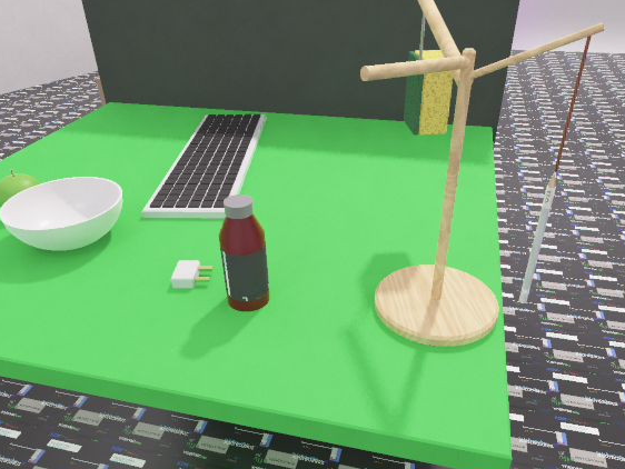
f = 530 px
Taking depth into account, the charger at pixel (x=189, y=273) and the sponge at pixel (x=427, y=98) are 13.6 inches apart.
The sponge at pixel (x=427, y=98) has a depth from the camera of 24.3 inches.
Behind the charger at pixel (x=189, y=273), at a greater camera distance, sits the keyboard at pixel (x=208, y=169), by 10.2 inches.
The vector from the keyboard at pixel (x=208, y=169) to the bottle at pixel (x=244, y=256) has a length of 14.8 inches.
